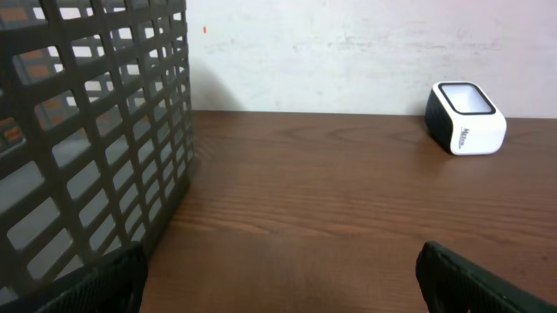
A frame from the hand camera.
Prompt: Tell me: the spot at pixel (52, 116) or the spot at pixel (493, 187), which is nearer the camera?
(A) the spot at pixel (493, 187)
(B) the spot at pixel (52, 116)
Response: (B)

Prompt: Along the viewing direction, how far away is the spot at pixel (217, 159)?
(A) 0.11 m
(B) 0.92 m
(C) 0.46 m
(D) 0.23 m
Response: (C)

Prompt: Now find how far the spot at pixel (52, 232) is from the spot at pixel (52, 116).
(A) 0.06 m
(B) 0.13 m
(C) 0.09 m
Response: (A)

